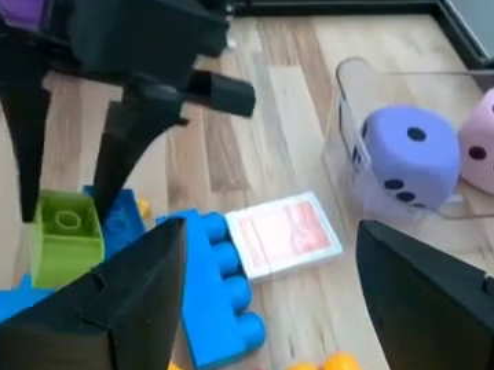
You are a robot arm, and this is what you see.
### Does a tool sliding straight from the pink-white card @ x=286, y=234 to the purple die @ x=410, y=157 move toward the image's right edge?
yes

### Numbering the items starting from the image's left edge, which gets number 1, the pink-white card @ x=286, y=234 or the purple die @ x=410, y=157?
the pink-white card

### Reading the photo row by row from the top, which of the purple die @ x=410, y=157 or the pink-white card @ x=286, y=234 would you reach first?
the purple die

